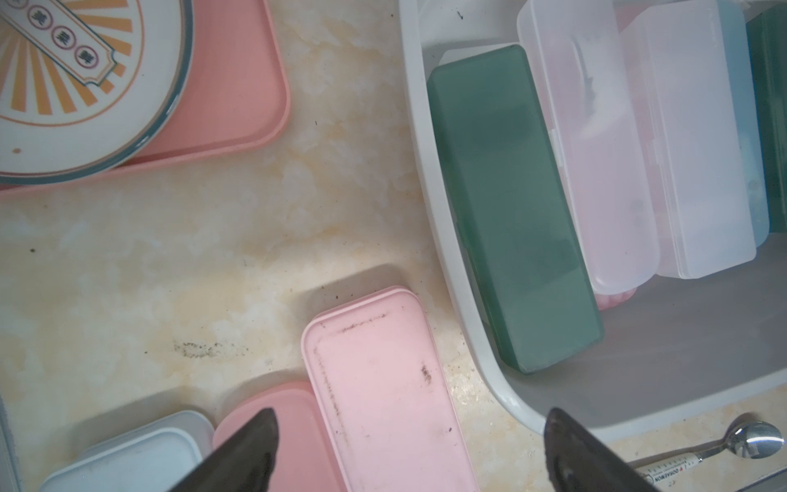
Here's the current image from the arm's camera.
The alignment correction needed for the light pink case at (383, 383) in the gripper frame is 0.5 in left and 2.8 in down.
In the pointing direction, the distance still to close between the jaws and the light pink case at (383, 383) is 2.9 in.
